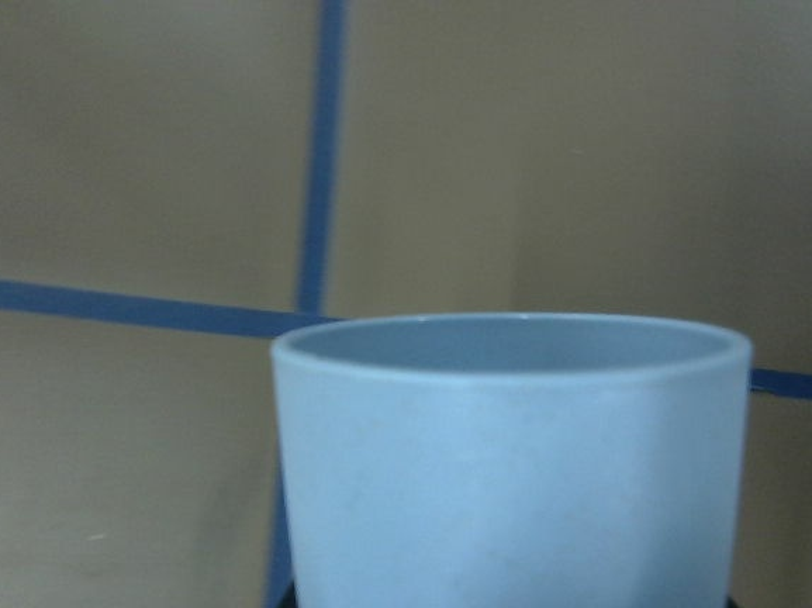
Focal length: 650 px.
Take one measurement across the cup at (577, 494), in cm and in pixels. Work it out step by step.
Real size ≈ 10.5 cm
Edge pixels: (287, 494), (736, 494)
Size in pixels = 736 − 287 = 449 px
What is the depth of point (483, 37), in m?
0.252
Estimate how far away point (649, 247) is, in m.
0.259
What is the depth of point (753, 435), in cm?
26.3
